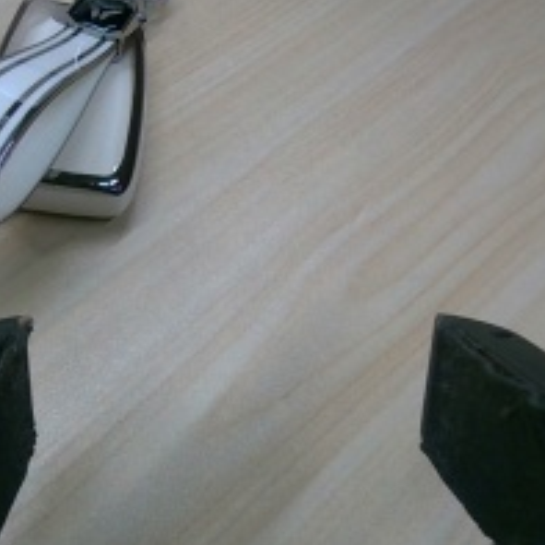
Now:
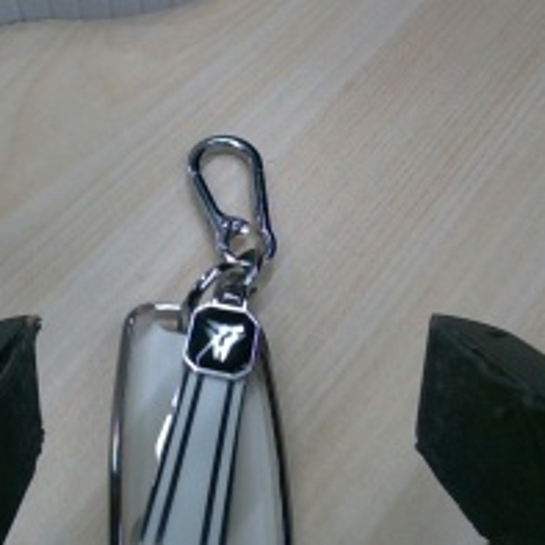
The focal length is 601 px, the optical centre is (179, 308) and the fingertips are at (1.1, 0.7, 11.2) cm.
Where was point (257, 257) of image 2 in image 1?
out of view
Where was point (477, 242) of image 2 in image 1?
[344, 24]
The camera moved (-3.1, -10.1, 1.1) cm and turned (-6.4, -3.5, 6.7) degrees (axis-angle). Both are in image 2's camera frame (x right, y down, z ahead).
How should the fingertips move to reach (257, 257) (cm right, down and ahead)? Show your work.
In image 1: out of view, so can't triangulate
Depth by eye ≈ 15.8 cm
Right of the camera = (x − centre x) × depth / focal length = (257 − 179) × 15.8 / 601 = 2.1 cm
Down from the camera = (y − centre y) × depth / focal length = (257 − 308) × 15.8 / 601 = -1.3 cm
From the fingertips = (right, down, depth) − fingertips = (2.1, -1.3, 15.8) − (1.1, 0.7, 11.2) = (1.0, -2.0, 4.6) cm
Would closing now pinch that exact spot? no
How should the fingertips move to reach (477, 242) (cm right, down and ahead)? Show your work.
In image 1: (344, 24)
Lens distortion: small
Without the rotation = (344, 24) rotated by (6.4, 3.5, -6.7) degrees = (355, -91)
Shift in y = -91 − 242 = -333 px
Pixels from centre = -91 − 308 = -399 px
Depth = (focal length × move down − pixels from centre × move ahead) / shift = (601 × (-10.1) − (-399) × 1.1) / (-333) = (-6070.1 − (-438.9)) / (-333) = -5631.2 / (-333) = 16.9 cm
Right of the camera = (x − centre x) × depth / focal length = (477 − 179) × 16.9 / 601 = 8.4 cm
Down from the camera = (y − centre y) × depth / focal length = (242 − 308) × 16.9 / 601 = -1.9 cm
From the fingertips = (right, down, depth) − fingertips = (8.4, -1.9, 16.9) − (1.1, 0.7, 11.2) = (7.3, -2.6, 5.7) cm
Would closing now pinch that exact spot? no
